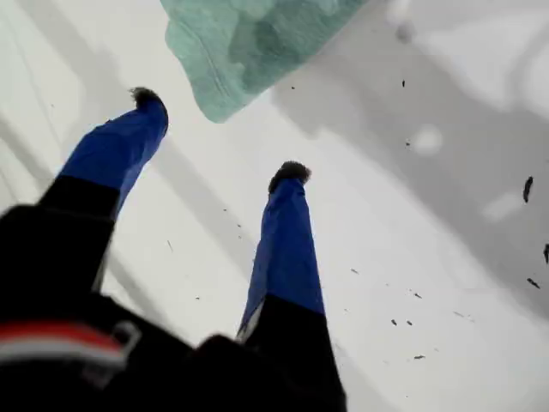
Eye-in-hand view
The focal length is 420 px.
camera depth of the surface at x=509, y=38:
6 inches
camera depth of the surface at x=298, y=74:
8 inches
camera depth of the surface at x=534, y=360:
9 inches
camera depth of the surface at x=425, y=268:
9 inches
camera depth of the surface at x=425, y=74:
7 inches
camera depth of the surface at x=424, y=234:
8 inches
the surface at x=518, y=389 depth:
9 inches
